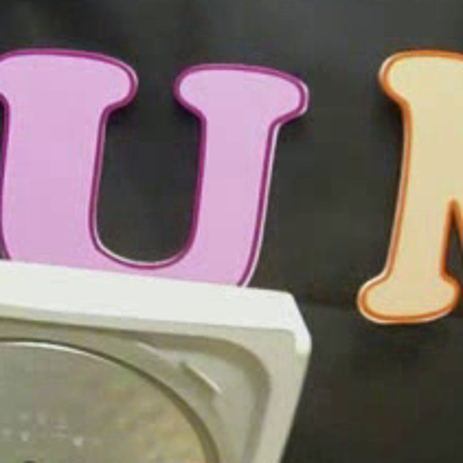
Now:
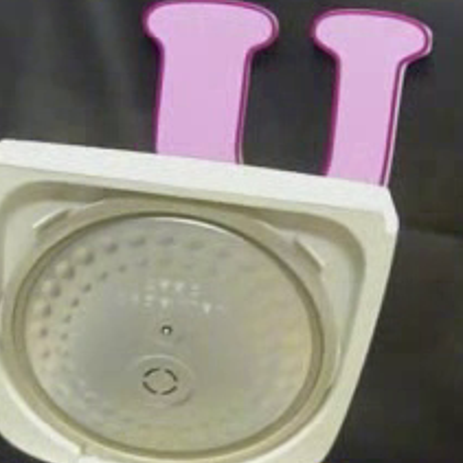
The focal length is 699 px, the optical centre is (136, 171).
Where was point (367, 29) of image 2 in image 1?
[237, 86]
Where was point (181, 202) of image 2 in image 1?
[37, 326]
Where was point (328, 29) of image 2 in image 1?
[193, 86]
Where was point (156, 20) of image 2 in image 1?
[2, 75]
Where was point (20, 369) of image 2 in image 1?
out of view
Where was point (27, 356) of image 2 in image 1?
out of view
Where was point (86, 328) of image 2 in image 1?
out of view
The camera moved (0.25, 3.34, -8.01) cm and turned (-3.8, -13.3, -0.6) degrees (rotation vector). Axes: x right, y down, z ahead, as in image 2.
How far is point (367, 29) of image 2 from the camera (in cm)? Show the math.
Match in image 1: (237, 86)
Lens distortion: too large to triangulate
Depth ≈ 67.7 cm
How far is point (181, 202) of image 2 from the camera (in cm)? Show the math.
Match in image 1: (37, 326)
Lens distortion: too large to triangulate
Depth ≈ 36.1 cm
